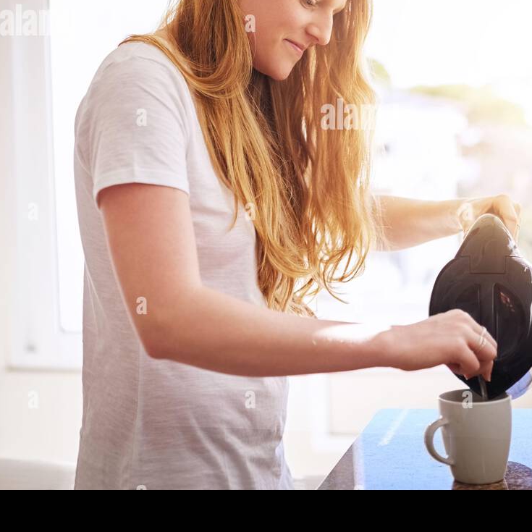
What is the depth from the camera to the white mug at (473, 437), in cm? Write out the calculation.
Edge pixels: (467, 389), (467, 486)
Actual size parallel to the image plane ≈ 8.4 cm
Apparent size = 486 − 389 = 97 px
Focal length ≈ 830 px
Distance from the camera = focal length × actual size / apparent size = 830 × 8.4 / 97 = 71.9 cm
